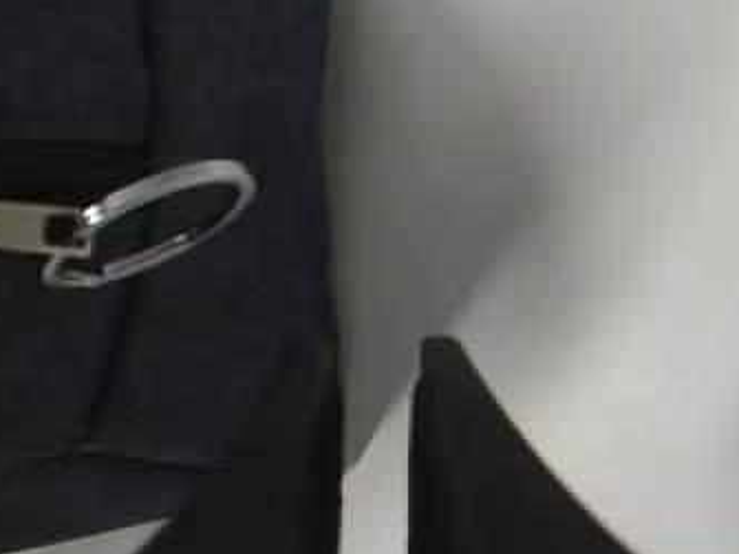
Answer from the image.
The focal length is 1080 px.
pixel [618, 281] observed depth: 22.3 cm.
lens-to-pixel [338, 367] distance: 25.2 cm.
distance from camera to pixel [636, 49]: 22.3 cm.
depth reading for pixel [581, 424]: 22.5 cm.
